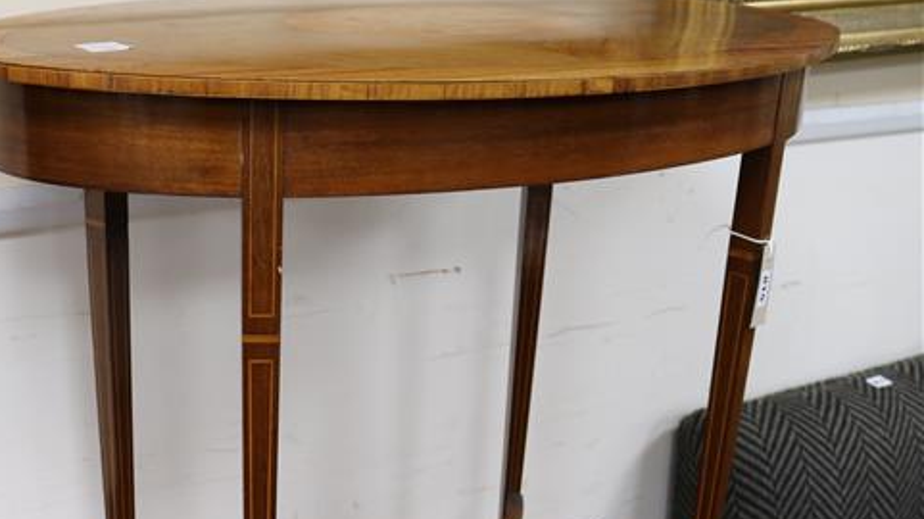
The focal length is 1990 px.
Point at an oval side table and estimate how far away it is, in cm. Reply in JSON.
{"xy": [385, 137], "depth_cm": 150.4}
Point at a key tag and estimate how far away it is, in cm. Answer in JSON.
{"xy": [763, 277], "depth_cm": 177.8}
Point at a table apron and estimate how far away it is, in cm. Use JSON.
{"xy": [369, 141], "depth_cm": 150.2}
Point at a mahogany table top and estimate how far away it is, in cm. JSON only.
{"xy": [392, 45], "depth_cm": 161.7}
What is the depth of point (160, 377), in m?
2.034
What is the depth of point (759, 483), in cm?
234.2
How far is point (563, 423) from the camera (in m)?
2.378
